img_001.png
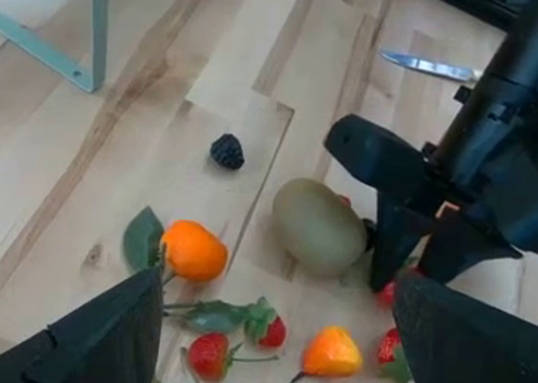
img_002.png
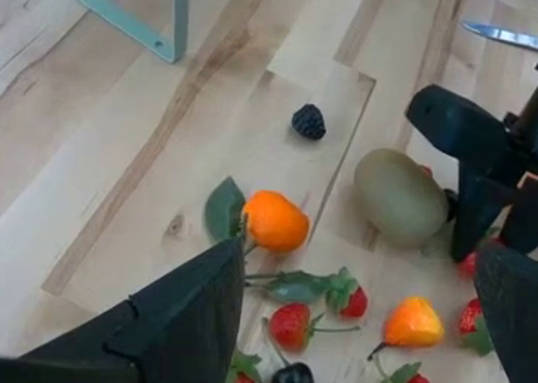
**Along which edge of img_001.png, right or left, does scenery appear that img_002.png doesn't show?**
right

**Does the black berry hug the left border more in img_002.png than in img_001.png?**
no

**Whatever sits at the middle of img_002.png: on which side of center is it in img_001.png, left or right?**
left

